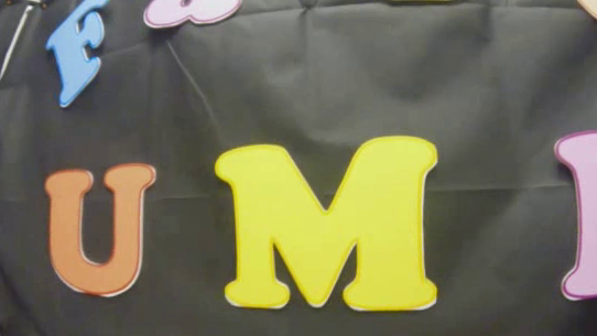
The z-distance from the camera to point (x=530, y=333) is 0.418 meters.
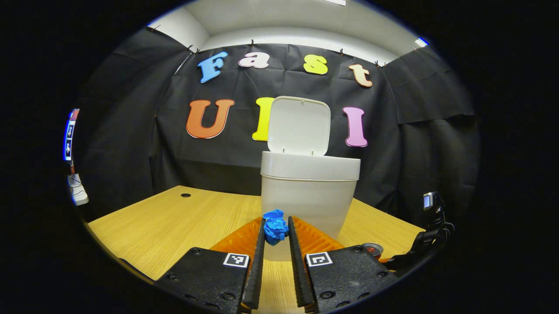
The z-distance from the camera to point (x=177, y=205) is 0.422 meters.
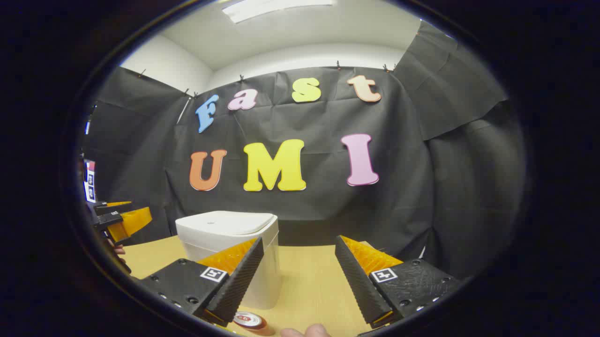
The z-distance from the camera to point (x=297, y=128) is 0.813 meters.
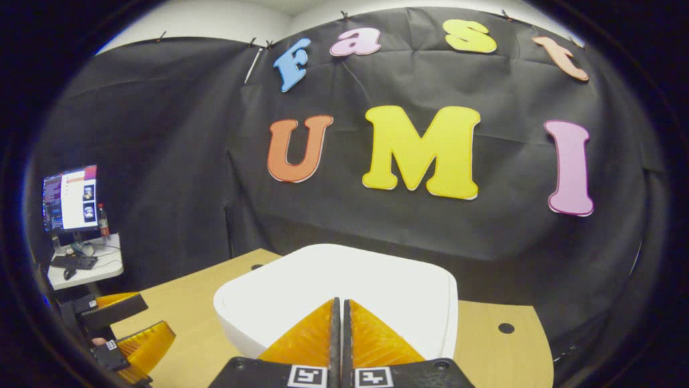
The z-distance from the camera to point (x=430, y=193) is 0.579 meters.
